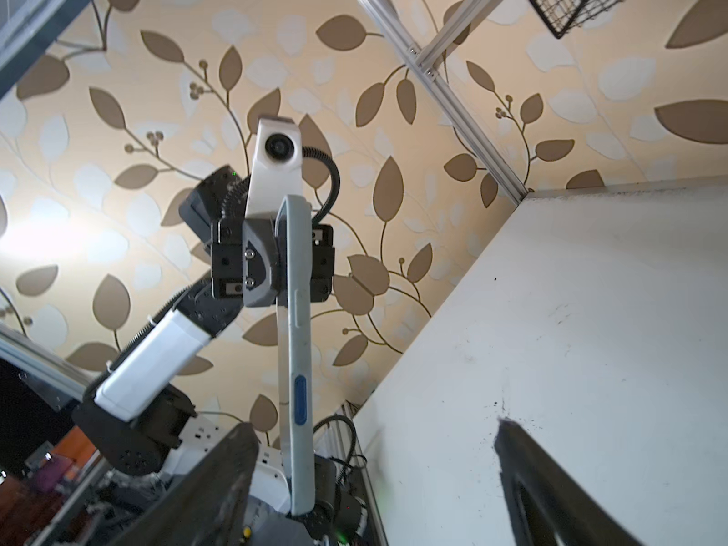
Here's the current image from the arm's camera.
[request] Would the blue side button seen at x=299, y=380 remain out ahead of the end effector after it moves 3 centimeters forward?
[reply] Yes.
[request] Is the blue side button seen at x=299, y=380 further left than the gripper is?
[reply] Yes.
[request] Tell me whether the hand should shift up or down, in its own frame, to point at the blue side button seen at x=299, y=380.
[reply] Down.
